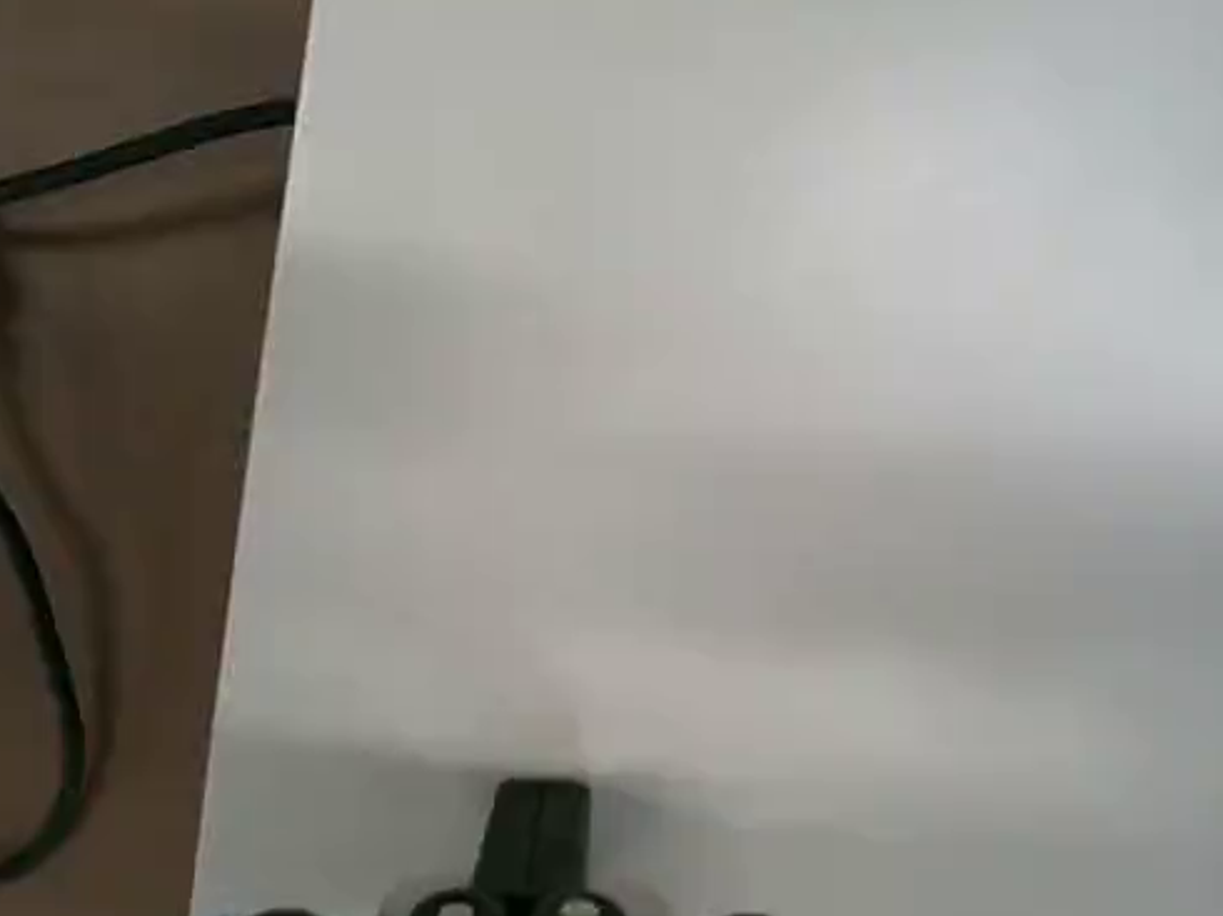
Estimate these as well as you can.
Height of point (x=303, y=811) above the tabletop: 0.0 cm
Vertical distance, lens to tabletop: 14.0 cm
